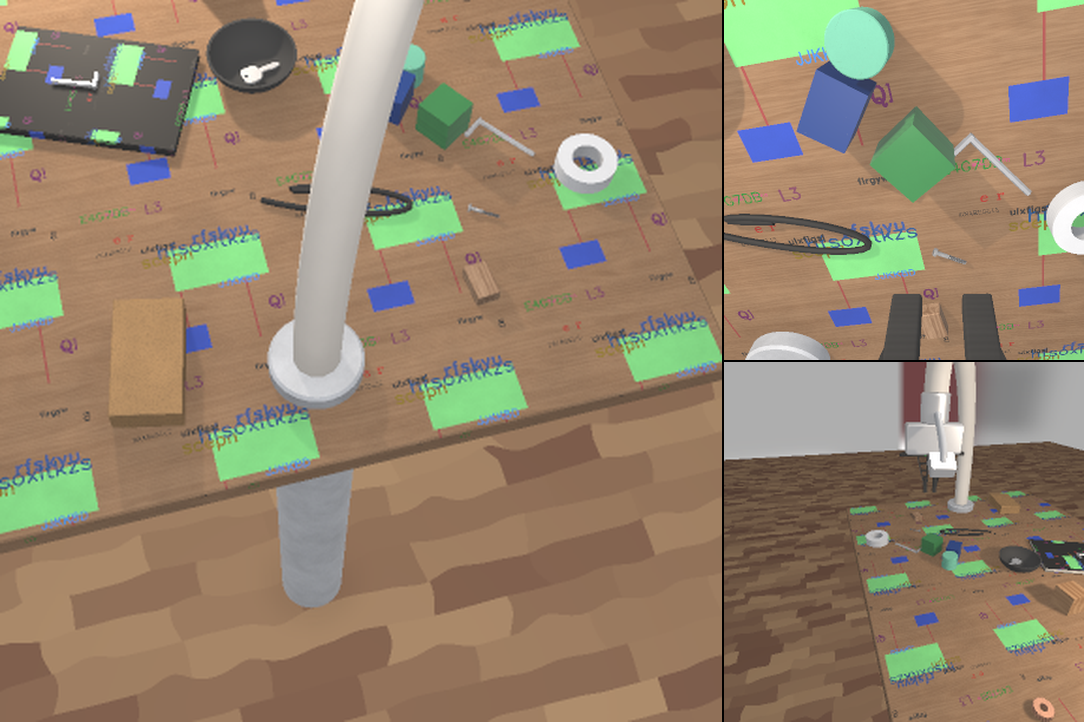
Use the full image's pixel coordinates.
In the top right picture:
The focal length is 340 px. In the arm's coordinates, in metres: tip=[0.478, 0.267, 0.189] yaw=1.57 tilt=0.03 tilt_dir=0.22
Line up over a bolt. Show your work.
Bolt: at (947, 256)
Where the gripper would land: (940, 120)
Gap right in the picture ≈ 0.007 m
Gap up in the picture ≈ -0.125 m
Picture right, in the arm's axes = (cos(yaw), sin(yaw)) = (cos(1.57), sin(1.57)) = (0.001, 1.000)
Picture up, in the arm's axes = (-sin(yaw), cos(yaw)) = (-1.000, 0.001)
Move = gap right · picture right + gap up · picture up = 0.007 · (0.001, 1.000) + (-0.125) · (-1.000, 0.001) = (0.125, 0.007) m
Goal = tip + move = (0.478, 0.267) + (0.125, 0.007) = (0.603, 0.274) m
Length of the move = √(0.125² + 0.007²) = 0.125 m
Lined up already (within 0.02 m)? 0.125 ≥ 0.02, so no
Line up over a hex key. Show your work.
Hex key: at (992, 160)
Where the gripper would land: (940, 120)
Gap right in the picture ≈ 0.040 m
Gap up in the picture ≈ -0.030 m
Picture right, in the arm's axes = (cos(yaw), sin(yaw)) = (cos(1.57), sin(1.57)) = (0.001, 1.000)
Picture up, in the arm's axes = (-sin(yaw), cos(yaw)) = (-1.000, 0.001)
Move = gap right · picture right + gap up · picture up = 0.040 · (0.001, 1.000) + (-0.030) · (-1.000, 0.001) = (0.030, 0.040) m
Goal = tip + move = (0.478, 0.267) + (0.030, 0.040) = (0.508, 0.307) m
Length of the move = √(0.030² + 0.040²) = 0.050 m
Lined up already (within 0.02 m)? 0.050 ≥ 0.02, so no
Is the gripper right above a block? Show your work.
Block: at (914, 154)
Where the gripper would land: (940, 120)
Gap right in the picture ≈ -0.016 m
Gap up in the picture ≈ -0.009 m
Picture right, in the arm's axes = (cos(yaw), sin(yaw)) = (cos(1.57), sin(1.57)) = (0.001, 1.000)
Picture up, in the arm's axes = (-sin(yaw), cos(yaw)) = (-1.000, 0.001)
Move = gap right · picture right + gap up · picture up = -0.016 · (0.001, 1.000) + (-0.009) · (-1.000, 0.001) = (0.009, -0.016) m
Goal = tip + move = (0.478, 0.267) + (0.009, -0.016) = (0.487, 0.251) m
Length of the move = √(0.009² + (-0.016)²) = 0.018 m
Lined up (within 0.02 m)? 0.018 < 0.02, so yes
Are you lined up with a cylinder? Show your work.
Cylinder: at (858, 41)
Where the gripper would land: (940, 120)
Gap right in the picture ≈ -0.045 m
Gap up in the picture ≈ 0.056 m
Picture right, in the arm's axes = (cos(yaw), sin(yaw)) = (cos(1.57), sin(1.57)) = (0.001, 1.000)
Picture up, in the arm's axes = (-sin(yaw), cos(yaw)) = (-1.000, 0.001)
Move = gap right · picture right + gap up · picture up = -0.045 · (0.001, 1.000) + 0.056 · (-1.000, 0.001) = (-0.056, -0.045) m
Goal = tip + move = (0.478, 0.267) + (-0.056, -0.045) = (0.422, 0.222) m
Length of the move = √((-0.056)² + (-0.045)²) = 0.072 m
Lined up (within 0.02 m)? 0.072 ≥ 0.02, so no
